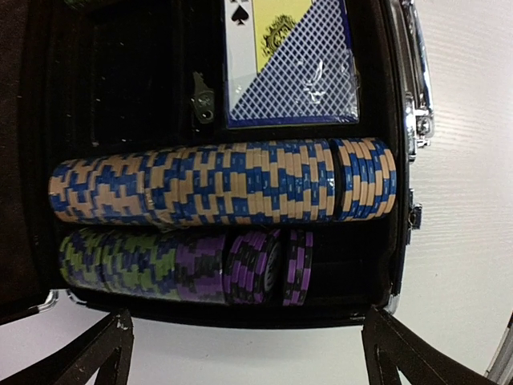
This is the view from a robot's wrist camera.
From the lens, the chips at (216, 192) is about 11.5 cm away.
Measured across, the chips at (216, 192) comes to 3.6 cm.
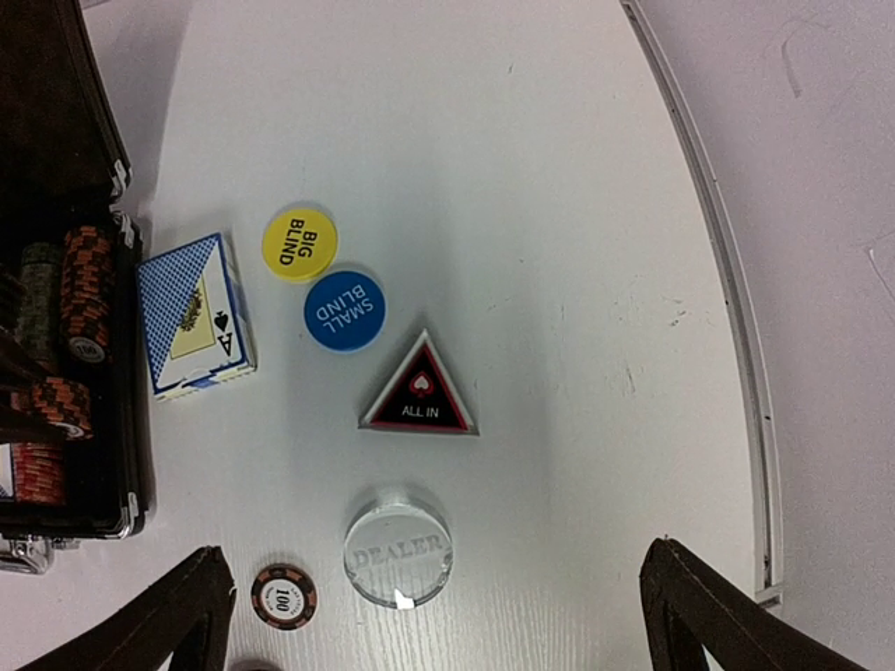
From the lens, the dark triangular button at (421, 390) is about 27.8 cm away.
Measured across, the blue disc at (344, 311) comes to 5.0 cm.
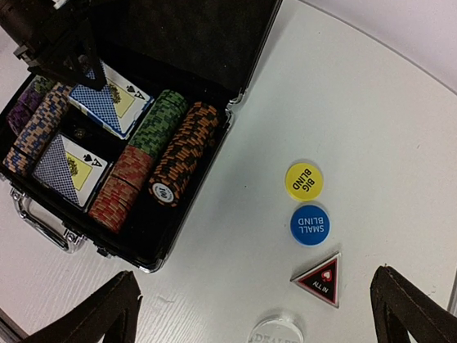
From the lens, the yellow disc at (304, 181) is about 35.0 cm away.
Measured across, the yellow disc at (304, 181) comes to 5.1 cm.
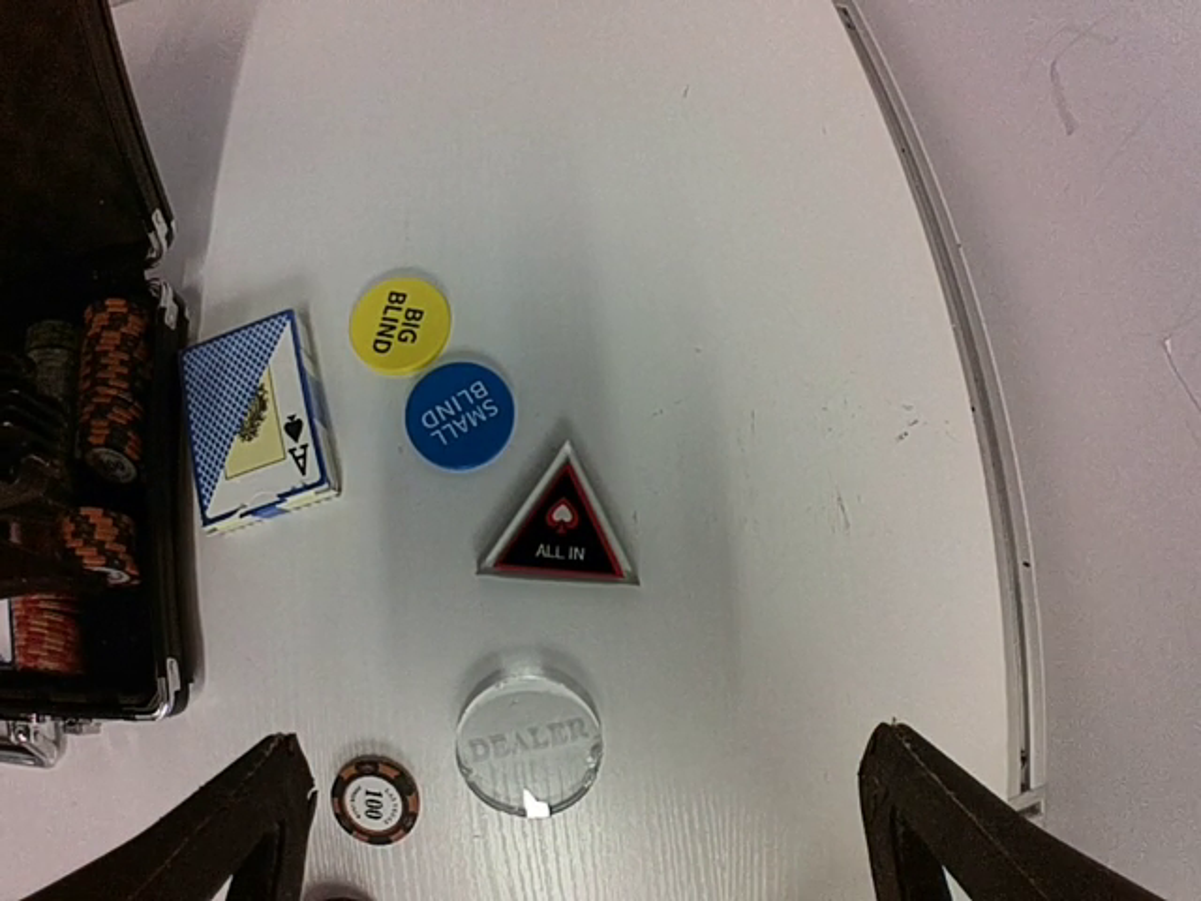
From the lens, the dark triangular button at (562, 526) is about 27.7 cm away.
